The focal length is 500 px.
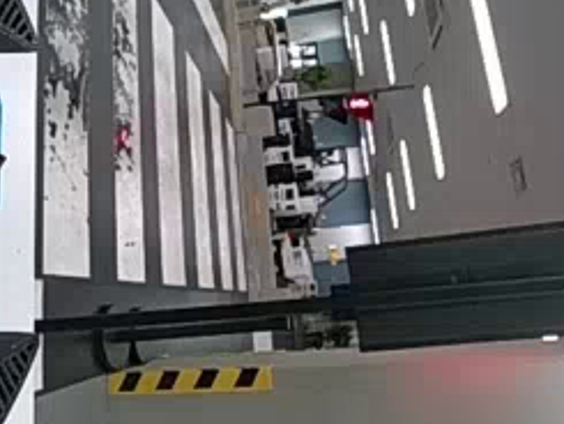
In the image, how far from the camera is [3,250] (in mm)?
528

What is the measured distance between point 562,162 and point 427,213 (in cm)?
446.5

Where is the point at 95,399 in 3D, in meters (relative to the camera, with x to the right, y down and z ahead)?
(-0.830, 0.836, 2.167)

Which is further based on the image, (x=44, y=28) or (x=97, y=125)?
(x=97, y=125)

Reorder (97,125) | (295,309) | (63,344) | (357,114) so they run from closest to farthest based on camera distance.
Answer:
(295,309)
(63,344)
(97,125)
(357,114)

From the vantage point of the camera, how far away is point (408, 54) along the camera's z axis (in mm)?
7705

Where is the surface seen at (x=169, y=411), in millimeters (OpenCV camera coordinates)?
(-520, 912, 2277)

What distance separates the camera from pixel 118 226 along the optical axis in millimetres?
2654

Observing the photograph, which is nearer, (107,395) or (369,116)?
(107,395)

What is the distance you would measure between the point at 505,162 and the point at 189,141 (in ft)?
8.988

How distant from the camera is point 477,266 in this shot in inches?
63.69

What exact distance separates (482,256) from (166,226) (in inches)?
92.10

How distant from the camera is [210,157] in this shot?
5.103 meters

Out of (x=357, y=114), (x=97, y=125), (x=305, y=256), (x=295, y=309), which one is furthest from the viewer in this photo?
(x=305, y=256)

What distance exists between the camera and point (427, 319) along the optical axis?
161.3 centimetres

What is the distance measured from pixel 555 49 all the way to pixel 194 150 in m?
2.808

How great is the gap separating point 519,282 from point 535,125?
8.969ft

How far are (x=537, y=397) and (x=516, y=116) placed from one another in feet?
8.596

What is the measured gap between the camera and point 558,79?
341.6cm

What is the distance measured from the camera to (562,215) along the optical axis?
3637 mm

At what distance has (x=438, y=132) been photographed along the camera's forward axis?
21.881ft

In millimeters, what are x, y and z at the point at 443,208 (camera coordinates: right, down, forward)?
(2103, -55, 6940)

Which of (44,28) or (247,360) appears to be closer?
(44,28)
